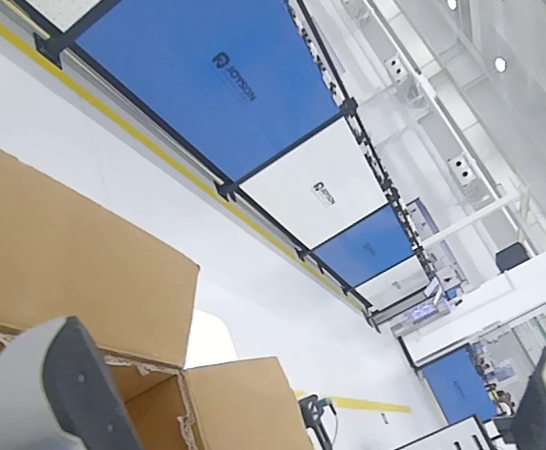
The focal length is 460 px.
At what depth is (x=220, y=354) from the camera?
0.911 metres

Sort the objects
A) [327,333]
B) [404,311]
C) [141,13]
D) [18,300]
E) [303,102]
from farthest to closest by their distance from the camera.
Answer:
1. [404,311]
2. [327,333]
3. [303,102]
4. [141,13]
5. [18,300]

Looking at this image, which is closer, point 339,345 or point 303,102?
point 303,102

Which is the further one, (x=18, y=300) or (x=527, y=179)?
(x=527, y=179)

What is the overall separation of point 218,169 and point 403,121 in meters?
4.372

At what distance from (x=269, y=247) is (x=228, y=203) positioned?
1.938ft

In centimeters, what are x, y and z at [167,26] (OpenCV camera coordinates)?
(-51.8, -96.7, 255.0)

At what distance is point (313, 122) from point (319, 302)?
1.781m

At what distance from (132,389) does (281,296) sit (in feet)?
10.182

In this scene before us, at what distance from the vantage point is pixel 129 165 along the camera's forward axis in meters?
2.574

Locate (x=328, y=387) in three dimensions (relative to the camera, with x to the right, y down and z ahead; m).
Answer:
(0.425, 1.237, 3.340)

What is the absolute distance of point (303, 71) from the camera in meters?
3.012

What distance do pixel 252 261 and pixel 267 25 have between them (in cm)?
149.8

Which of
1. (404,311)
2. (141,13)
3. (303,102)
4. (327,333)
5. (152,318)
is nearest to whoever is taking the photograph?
(152,318)

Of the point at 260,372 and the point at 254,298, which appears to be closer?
the point at 260,372

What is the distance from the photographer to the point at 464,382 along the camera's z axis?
21.874ft

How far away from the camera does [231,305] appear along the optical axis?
2702 millimetres

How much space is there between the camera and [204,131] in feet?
10.236

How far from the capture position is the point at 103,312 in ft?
1.375

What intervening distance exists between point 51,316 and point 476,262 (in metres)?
6.959

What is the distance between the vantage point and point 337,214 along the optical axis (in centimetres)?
426.6

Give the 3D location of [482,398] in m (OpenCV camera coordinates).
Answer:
(3.246, 2.628, 6.447)

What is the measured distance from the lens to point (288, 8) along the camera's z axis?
2673 mm
